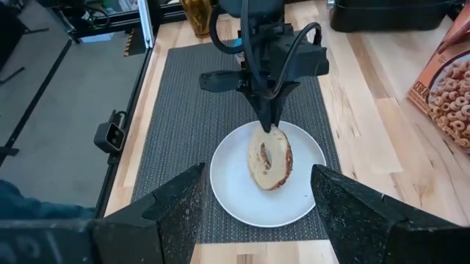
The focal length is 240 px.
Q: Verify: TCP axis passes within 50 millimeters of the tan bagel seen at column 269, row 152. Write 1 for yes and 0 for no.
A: 0
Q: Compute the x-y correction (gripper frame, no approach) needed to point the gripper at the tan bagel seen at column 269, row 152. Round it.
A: 4 centimeters to the right and 10 centimeters down
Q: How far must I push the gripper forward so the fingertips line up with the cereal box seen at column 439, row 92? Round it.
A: 29 centimeters
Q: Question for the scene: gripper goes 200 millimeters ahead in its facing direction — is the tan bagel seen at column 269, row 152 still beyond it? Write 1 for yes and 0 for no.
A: 1
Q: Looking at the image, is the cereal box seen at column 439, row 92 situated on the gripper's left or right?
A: Right
